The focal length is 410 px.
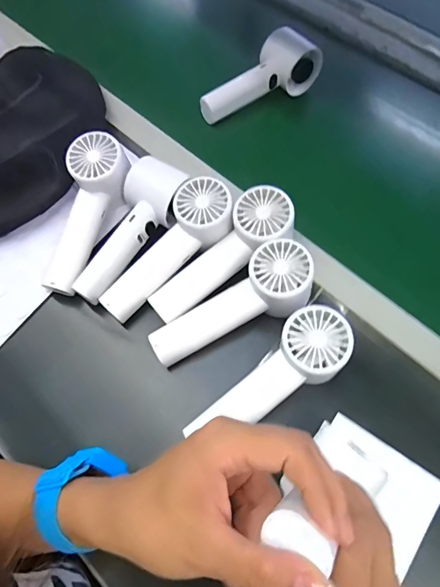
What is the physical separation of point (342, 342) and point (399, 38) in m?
0.48

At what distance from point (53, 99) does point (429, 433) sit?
0.49 meters

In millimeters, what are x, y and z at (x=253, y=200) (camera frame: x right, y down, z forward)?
(30, -84, 369)

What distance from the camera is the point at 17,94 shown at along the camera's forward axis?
455 millimetres

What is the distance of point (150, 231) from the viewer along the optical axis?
403 mm

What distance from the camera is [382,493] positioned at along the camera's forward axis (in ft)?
1.08

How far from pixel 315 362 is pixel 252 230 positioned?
0.13 m

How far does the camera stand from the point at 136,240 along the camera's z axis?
0.39m

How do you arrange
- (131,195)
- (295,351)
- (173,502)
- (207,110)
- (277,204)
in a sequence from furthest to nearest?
(207,110)
(131,195)
(277,204)
(295,351)
(173,502)

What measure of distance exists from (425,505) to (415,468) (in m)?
0.03

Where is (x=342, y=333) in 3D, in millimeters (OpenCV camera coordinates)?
(95, 31, 317)

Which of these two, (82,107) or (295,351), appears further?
(82,107)

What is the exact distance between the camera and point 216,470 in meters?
0.19

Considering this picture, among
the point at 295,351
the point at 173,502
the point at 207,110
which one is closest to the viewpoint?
the point at 173,502

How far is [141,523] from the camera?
7.56 inches

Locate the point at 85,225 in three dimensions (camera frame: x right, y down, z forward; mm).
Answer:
(-132, -66, 401)

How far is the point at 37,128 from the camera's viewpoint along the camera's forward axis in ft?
1.40

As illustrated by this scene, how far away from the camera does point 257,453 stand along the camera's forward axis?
0.19 meters

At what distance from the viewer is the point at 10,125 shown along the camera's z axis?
432 millimetres

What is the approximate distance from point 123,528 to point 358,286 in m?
0.28

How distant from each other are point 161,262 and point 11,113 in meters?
0.24

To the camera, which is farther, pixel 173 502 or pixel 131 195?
pixel 131 195
